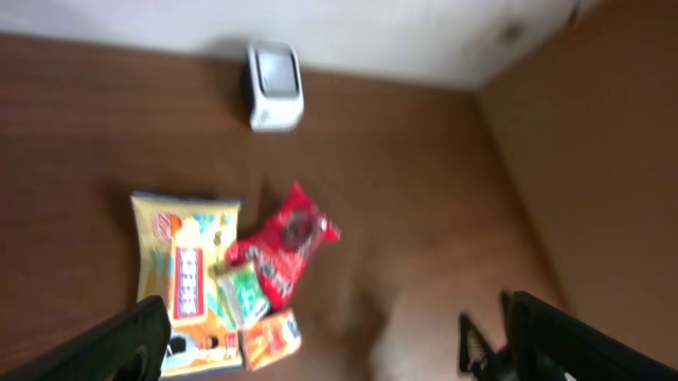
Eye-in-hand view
**Question:** What would a ruler say the green packet near (248,303) is, lengthwise?
(a) 3 in
(b) 1 in
**Answer:** (a) 3 in

**Question:** How far is the green packet near (248,303) from where the picture was taken?
(a) 17 in
(b) 9 in
**Answer:** (a) 17 in

